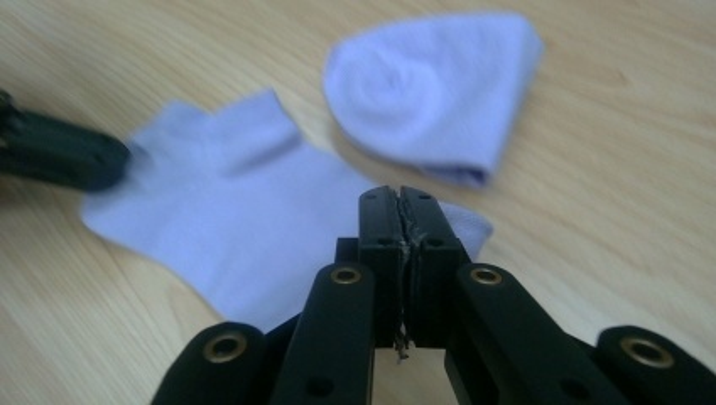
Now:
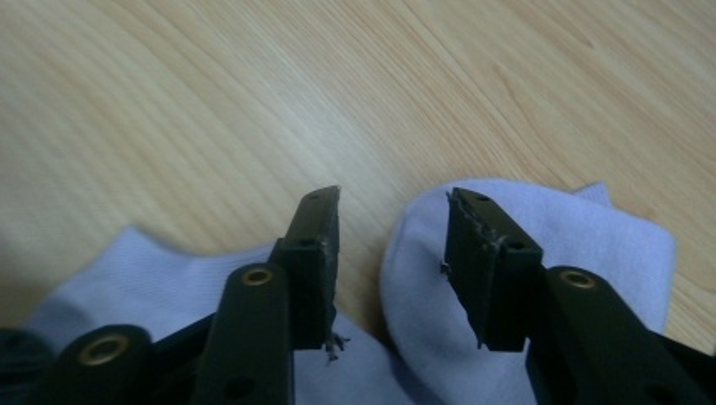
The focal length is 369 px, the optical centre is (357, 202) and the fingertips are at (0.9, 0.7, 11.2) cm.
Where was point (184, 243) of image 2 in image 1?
[204, 110]
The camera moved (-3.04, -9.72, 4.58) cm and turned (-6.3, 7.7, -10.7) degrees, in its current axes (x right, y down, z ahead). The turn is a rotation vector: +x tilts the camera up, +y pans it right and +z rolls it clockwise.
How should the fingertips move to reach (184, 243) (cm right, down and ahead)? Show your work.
Same point in image 1: (204, 110)
Lens distortion: small
Corrected for the turn = (204, 110) rotated by (6.3, -7.7, 10.7) degrees = (161, 23)
Parallax in y = 23 - 243 = -220 px
Pixels from centre = 23 - 202 = -179 px
Depth = (focal length * move down - pixels from centre * move ahead) / parallax = (369 * (-9.72) - (-179) * 4.58) / (-220) = (-3586.68 - (-819.82)) / (-220) = -2766.86 / (-220) = 12.6 cm
Right of the camera = (x - centre x) * depth / focal length = (184 - 357) * 12.6 / 369 = -5.9 cm
Down from the camera = (y - centre y) * depth / focal length = (243 - 202) * 12.6 / 369 = 1.4 cm
Offset = (right, down, depth) - fingertips = (-5.9, 1.4, 12.6) - (0.9, 0.7, 11.2) = (-6.8, 0.7, 1.4) cm
Between the fingers? no
